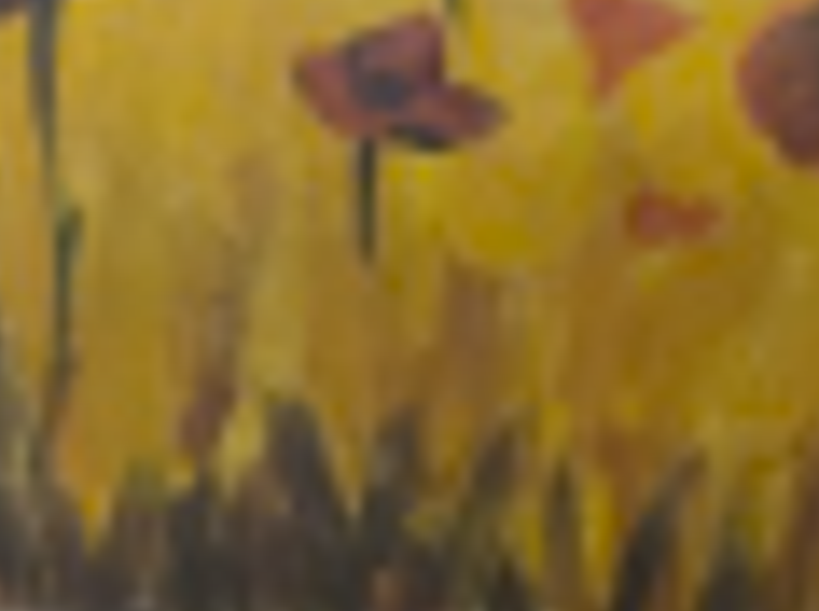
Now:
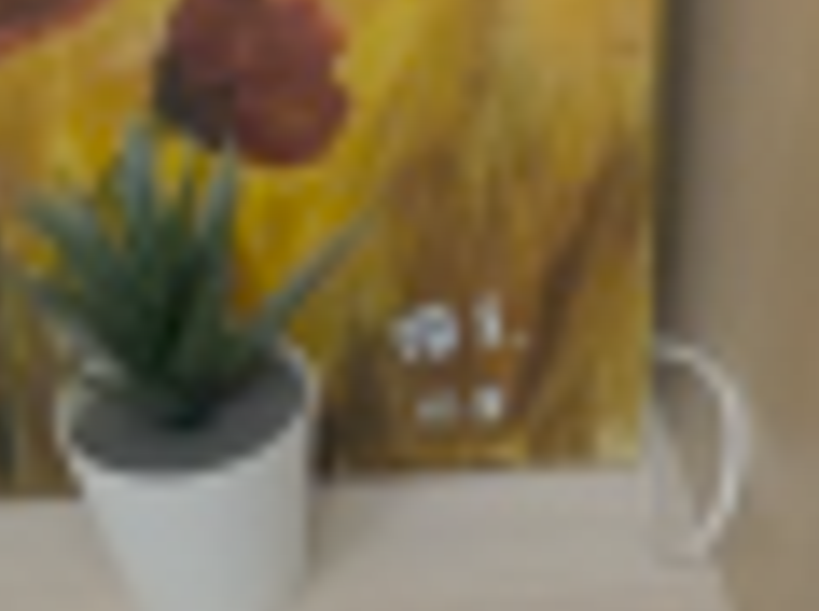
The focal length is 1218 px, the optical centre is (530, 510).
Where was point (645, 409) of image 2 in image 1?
out of view
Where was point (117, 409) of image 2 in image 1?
out of view
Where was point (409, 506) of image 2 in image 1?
out of view
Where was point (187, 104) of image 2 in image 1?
out of view
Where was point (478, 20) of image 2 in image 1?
out of view
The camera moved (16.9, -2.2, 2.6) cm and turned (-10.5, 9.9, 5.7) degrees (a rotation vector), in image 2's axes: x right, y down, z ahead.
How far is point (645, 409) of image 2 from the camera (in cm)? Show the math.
Same point in image 1: out of view, so can't triangulate
Depth: about 32.7 cm
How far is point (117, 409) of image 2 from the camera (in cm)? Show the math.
Same point in image 1: out of view, so can't triangulate
Depth: about 26.4 cm
